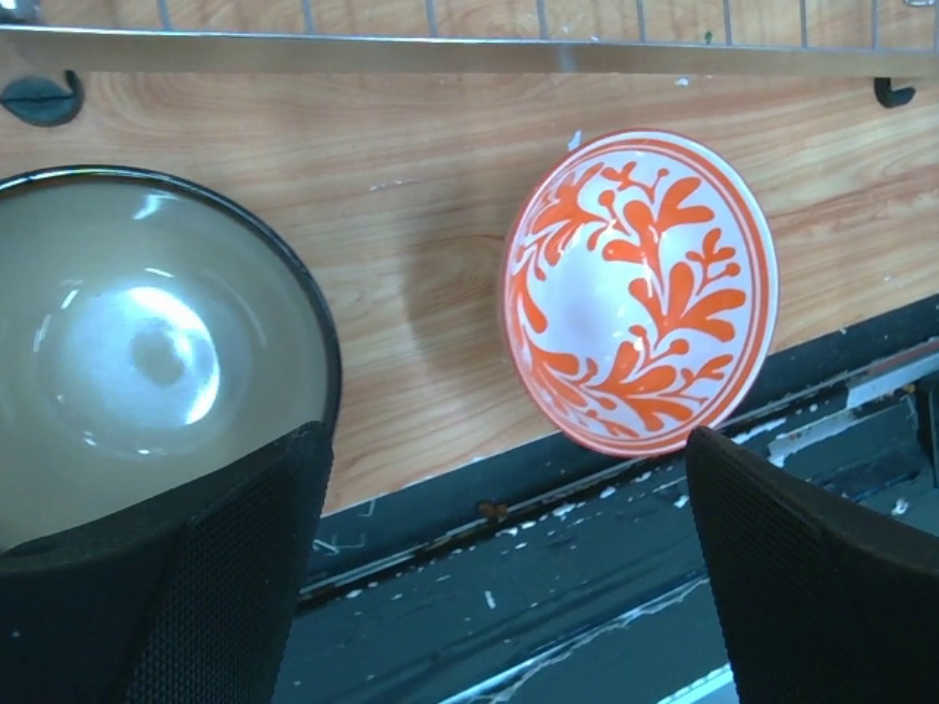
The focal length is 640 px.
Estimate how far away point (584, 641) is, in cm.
29.3
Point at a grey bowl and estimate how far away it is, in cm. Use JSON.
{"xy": [96, 352], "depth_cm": 20.3}
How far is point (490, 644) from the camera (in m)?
0.28
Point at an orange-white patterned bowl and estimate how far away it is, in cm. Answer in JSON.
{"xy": [638, 291], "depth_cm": 26.9}
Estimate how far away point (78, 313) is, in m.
0.20
